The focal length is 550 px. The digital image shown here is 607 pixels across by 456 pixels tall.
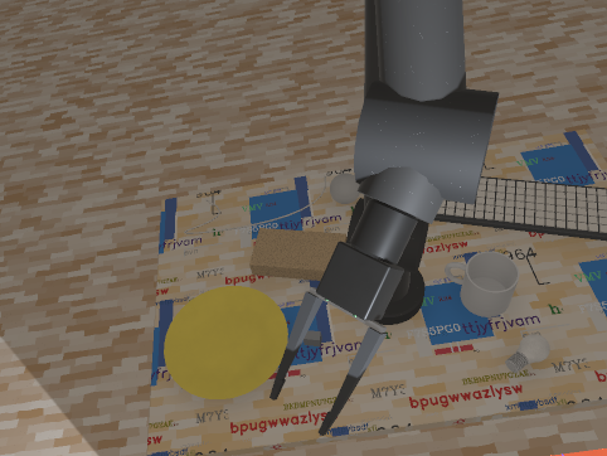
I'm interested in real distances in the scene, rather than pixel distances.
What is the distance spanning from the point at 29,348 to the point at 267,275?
4.476 feet

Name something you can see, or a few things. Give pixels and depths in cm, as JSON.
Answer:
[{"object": "bulb", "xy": [529, 352], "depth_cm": 90.8}, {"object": "box", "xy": [294, 253], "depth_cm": 108.9}, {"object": "plate", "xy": [226, 343], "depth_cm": 101.6}, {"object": "ball", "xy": [344, 188], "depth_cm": 115.9}]

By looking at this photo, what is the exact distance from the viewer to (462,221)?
1.129 metres

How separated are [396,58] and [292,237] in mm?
640

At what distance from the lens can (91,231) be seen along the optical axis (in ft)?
7.704

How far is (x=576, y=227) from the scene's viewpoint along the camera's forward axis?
3.554 ft

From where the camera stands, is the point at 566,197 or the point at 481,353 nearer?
the point at 481,353

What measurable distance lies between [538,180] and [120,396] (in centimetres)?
147.4

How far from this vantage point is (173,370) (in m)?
0.978

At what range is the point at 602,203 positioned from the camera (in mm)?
1113

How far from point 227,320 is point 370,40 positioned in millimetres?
607

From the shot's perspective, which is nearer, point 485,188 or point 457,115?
point 457,115

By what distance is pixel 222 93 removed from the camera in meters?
2.857

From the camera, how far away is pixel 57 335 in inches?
79.76

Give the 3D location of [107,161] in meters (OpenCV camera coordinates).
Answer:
(-0.950, -0.319, 2.624)

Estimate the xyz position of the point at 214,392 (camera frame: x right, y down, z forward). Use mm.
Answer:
(-157, 290, 945)

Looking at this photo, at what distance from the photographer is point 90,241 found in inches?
91.01

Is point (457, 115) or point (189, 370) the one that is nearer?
point (457, 115)
